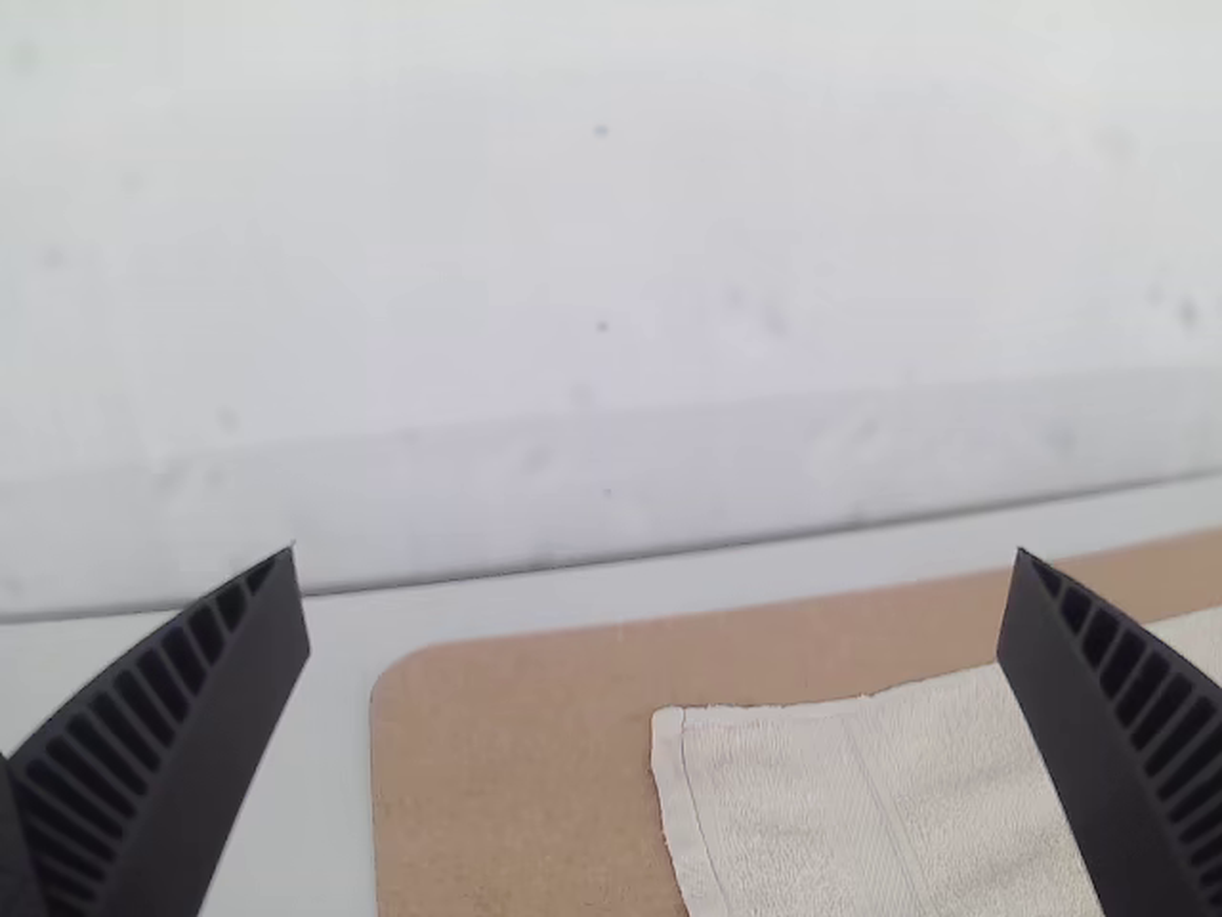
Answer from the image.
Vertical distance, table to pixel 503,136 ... 16 cm
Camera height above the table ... 32 cm
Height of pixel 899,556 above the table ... 0 cm
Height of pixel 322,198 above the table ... 13 cm
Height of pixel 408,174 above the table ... 14 cm
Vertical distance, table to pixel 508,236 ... 9 cm
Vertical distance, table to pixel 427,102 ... 18 cm
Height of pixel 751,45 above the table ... 21 cm
